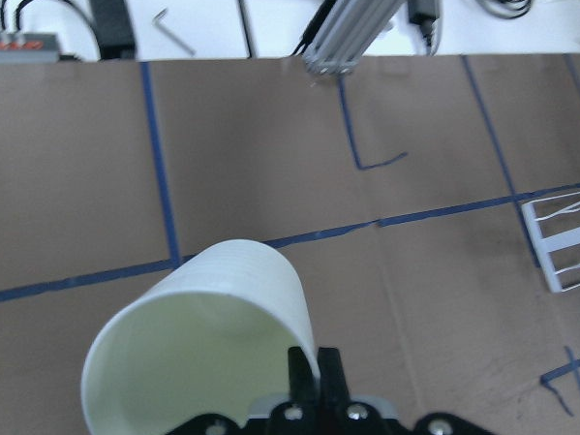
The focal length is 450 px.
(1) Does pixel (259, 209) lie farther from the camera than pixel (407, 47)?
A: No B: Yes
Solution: A
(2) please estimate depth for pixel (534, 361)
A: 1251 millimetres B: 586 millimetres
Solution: B
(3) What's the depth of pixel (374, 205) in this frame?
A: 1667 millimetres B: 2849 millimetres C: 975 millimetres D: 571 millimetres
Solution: D
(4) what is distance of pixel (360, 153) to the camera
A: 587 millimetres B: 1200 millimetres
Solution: A
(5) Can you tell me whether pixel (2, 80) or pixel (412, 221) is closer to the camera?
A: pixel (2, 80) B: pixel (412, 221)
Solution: A
